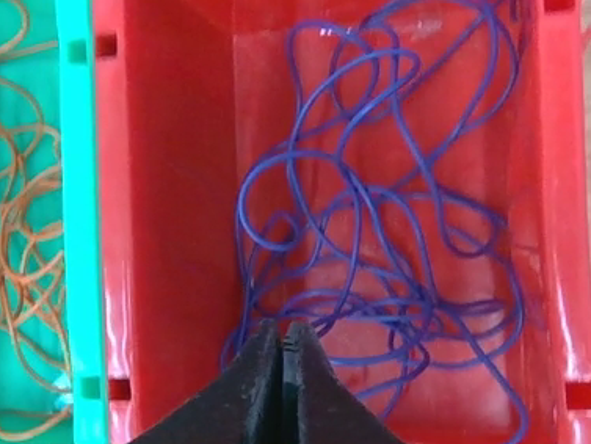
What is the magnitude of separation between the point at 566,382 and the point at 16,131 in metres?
0.212

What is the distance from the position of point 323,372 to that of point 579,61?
3.61 inches

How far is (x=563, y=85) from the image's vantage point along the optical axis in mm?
148

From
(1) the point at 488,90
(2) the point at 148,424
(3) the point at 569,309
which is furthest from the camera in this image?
(1) the point at 488,90

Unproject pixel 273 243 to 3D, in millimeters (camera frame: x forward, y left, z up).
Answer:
(239, 7, -8)

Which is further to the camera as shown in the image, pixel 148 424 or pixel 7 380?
pixel 7 380

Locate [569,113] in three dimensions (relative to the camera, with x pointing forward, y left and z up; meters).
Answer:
(0.148, -0.061, 0.024)

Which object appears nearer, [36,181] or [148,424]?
[148,424]

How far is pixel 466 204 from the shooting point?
0.225 m

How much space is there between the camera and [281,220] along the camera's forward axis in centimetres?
24.2

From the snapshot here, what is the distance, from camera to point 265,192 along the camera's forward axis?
24.4 cm

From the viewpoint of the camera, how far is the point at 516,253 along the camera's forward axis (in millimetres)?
217

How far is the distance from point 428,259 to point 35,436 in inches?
6.29

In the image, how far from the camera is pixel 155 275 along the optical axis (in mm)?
186

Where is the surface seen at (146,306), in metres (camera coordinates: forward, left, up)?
(0.180, 0.039, -0.023)

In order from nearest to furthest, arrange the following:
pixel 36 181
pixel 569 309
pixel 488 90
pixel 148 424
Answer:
pixel 569 309 < pixel 148 424 < pixel 488 90 < pixel 36 181

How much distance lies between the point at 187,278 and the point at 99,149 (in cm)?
4.8

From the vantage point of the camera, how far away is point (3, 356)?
0.271m

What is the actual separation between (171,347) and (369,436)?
11.8cm

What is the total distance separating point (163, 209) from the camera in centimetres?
19.1

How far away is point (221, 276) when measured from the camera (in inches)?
8.96

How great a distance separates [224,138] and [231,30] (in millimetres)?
38

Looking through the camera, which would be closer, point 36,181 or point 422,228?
point 422,228
